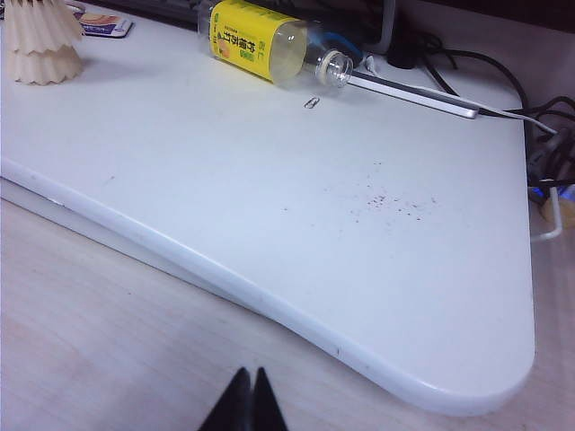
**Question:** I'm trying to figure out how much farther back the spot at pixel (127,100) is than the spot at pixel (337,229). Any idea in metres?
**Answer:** 0.095

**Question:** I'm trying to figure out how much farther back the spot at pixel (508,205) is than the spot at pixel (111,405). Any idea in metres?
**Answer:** 0.087

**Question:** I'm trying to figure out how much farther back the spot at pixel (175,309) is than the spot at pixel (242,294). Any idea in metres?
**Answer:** 0.048

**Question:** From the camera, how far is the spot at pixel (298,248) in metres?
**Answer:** 0.232

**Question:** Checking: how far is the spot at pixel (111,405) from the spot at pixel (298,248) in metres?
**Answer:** 0.125

